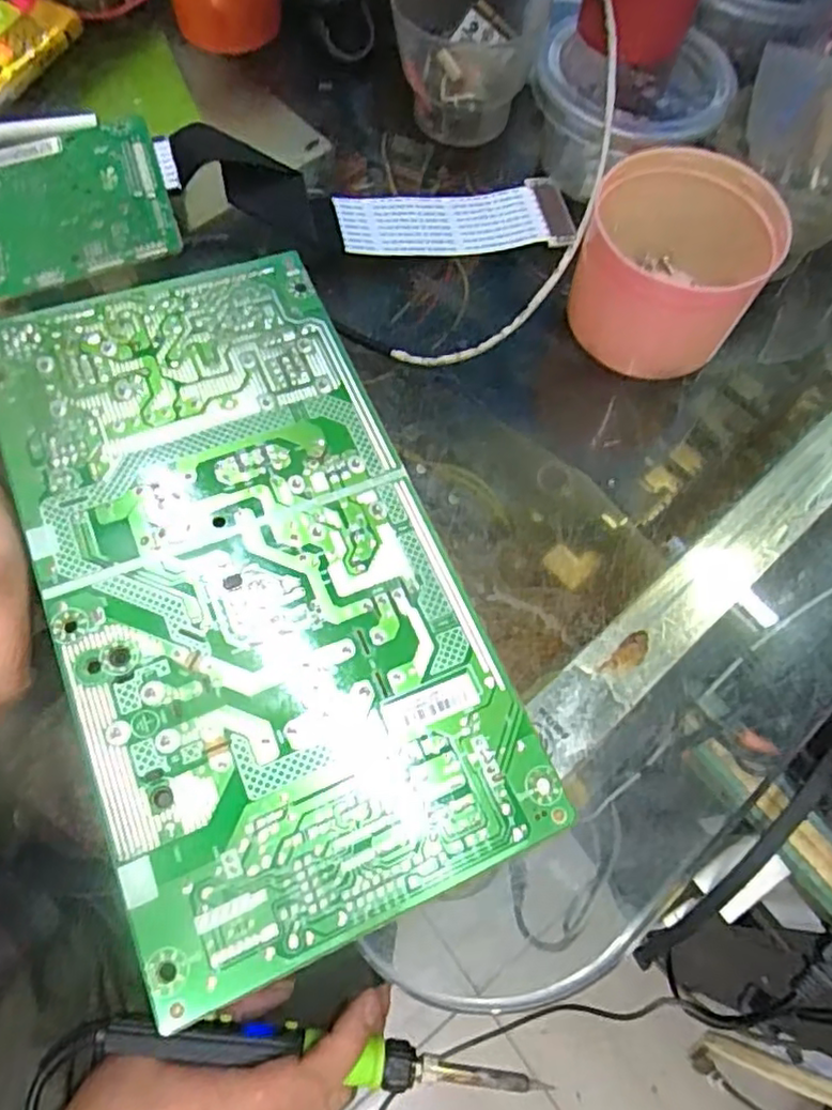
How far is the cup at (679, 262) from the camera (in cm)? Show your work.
Opposite edges: (679, 147), (679, 378)
True size ≈ 8.3 cm
Size in the image = 378 - 147 = 231 px
Focal length ≈ 680 px
Depth = focal length · true size / size in the image = 680 · 8.3 / 231 = 24.4 cm
